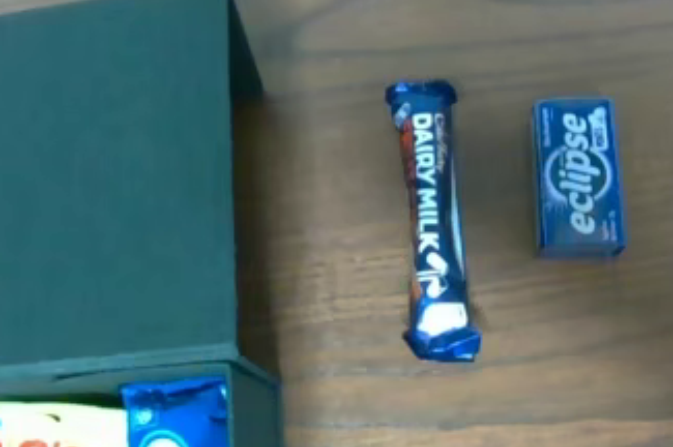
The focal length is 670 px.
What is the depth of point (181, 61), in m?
0.304
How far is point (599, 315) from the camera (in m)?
0.323
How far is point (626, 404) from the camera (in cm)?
31.0
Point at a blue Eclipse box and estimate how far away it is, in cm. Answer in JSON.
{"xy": [578, 193], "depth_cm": 31.8}
